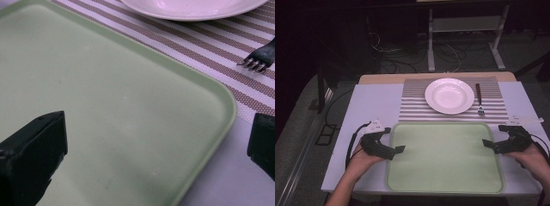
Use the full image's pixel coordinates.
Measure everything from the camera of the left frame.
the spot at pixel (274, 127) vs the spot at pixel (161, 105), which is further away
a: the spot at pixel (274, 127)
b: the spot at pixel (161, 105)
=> b
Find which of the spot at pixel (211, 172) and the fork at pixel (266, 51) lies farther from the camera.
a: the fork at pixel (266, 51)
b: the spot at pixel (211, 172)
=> a
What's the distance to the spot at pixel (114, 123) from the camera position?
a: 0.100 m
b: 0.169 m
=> b
